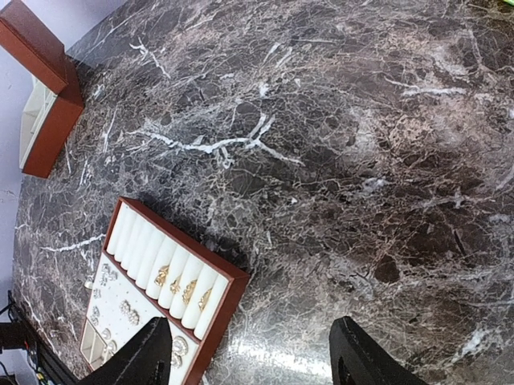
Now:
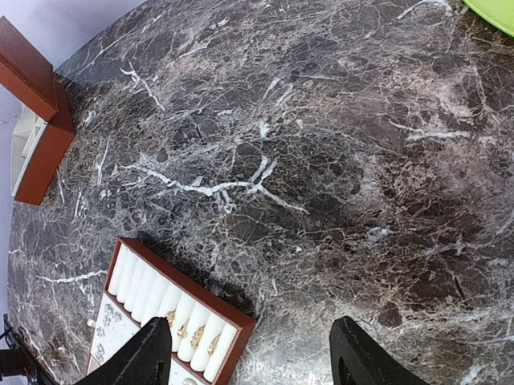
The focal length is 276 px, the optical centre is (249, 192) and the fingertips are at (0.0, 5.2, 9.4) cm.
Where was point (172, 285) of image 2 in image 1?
[169, 239]
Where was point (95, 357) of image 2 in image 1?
[90, 320]
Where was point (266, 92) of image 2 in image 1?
[266, 56]
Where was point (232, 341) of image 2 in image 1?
[223, 293]
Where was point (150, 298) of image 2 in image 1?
[146, 255]
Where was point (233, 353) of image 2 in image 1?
[224, 307]
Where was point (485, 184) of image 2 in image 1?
[483, 138]
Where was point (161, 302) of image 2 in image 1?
[156, 257]
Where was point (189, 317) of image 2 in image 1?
[182, 271]
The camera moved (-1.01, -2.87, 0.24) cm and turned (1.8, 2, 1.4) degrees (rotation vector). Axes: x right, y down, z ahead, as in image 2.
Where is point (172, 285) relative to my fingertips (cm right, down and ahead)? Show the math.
Same point in image 1: (169, 239)
Lens distortion: too large to triangulate
Depth ≈ 20.7 cm
Right of the camera ≈ -6.2 cm
Down from the camera ≈ 7.4 cm
Offset = (right, down, depth) - fingertips = (-6.2, 7.4, 20.7) - (0.0, 5.2, 9.4) = (-6.2, 2.2, 11.3) cm
Would closing now pinch that exact spot? no
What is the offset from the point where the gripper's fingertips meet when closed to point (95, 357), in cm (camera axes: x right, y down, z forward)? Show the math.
Same point in image 1: (90, 320)
Lens distortion: too large to triangulate
Depth ≈ 23.5 cm
Right of the camera ≈ -17.2 cm
Down from the camera ≈ 18.3 cm
Offset = (right, down, depth) - fingertips = (-17.2, 18.3, 23.5) - (0.0, 5.2, 9.4) = (-17.2, 13.1, 14.1) cm
Would closing now pinch that exact spot? no
